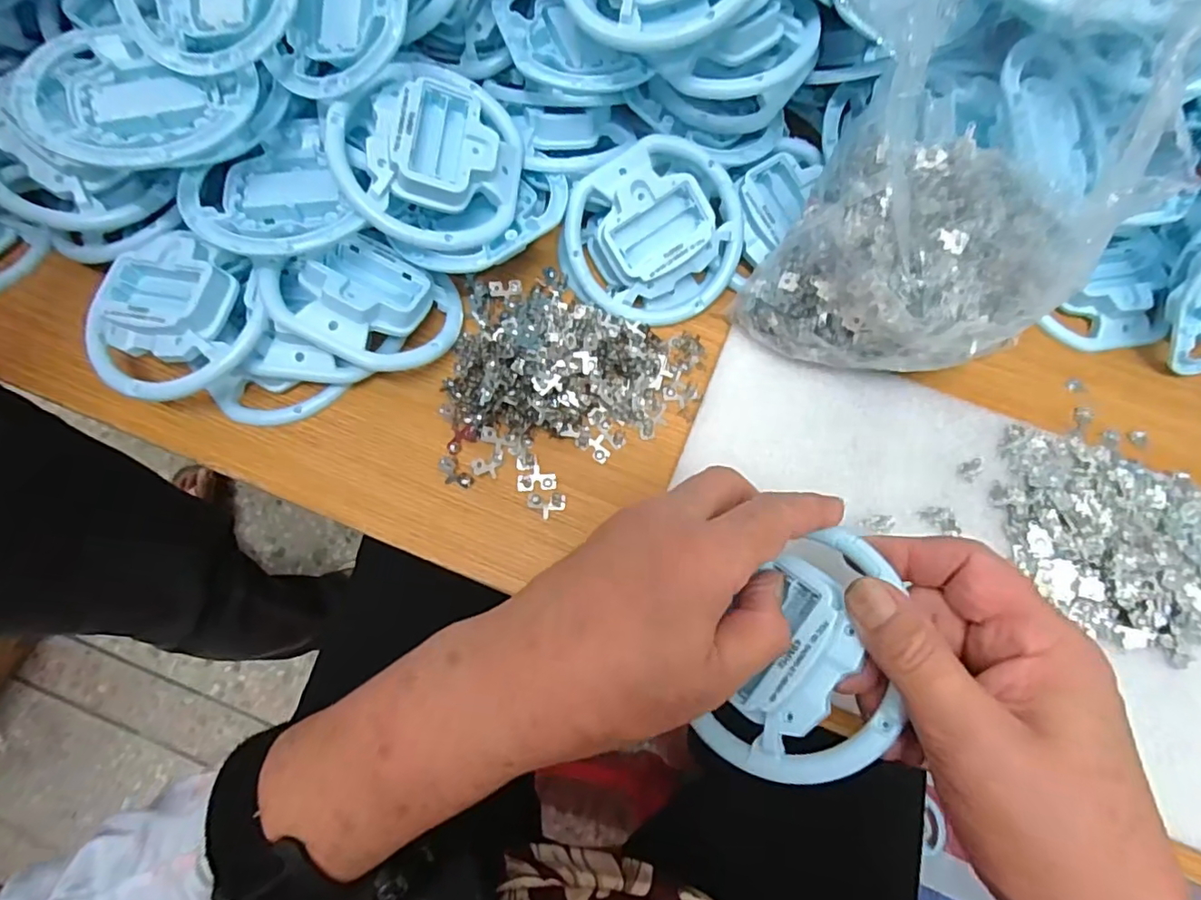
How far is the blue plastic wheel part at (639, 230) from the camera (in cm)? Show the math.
Edges: (650, 134), (650, 326)
True size ≈ 11.1 cm
Size in the image = 326 − 134 = 192 px
Focal length ≈ 590 px
Distance from the camera = focal length × true size ÷ size in the image = 590 × 11.1 ÷ 192 = 34.1 cm
